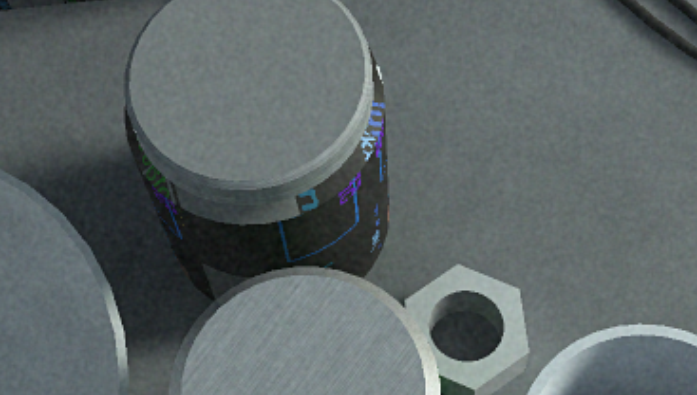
Q1. From where the camera stands, is the point at x=416, y=299 or the jar at pixel x=259, y=130 closer?
A1. the jar at pixel x=259, y=130

Q2. The point at x=563, y=382 and the jar at pixel x=259, y=130: distance, in millimetres? No need to be exact.
A2. 112 mm

Q3. In three-dimensional space, how far apart are the point at x=471, y=363 and the point at x=369, y=356, in millimetres? No need to be exact.
A3. 98 mm

Q4. The point at x=230, y=295 or the point at x=606, y=40, which one's closer?
A4. the point at x=230, y=295

Q5. the camera and the point at x=563, y=382 more than 170 mm apart?
A5. yes

Q6. For this image, determine the depth of the point at x=86, y=194. Report lengths in millimetres. No need to be exact.
A6. 542 mm

Q7. Can you tell how far the point at x=369, y=356 is from the camera, in millimetres? No need to be exact.
A7. 398 mm

Q8. The point at x=471, y=363 — depth, in millimetres? No need to be exact.
A8. 489 mm

